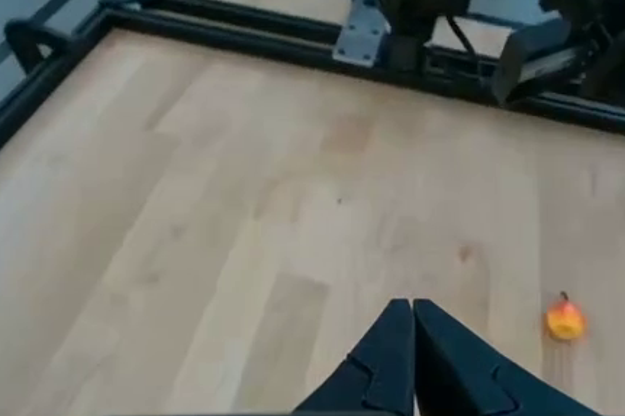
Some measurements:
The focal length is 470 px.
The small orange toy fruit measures 1.3 inches across.
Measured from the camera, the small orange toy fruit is 15.4 inches away.
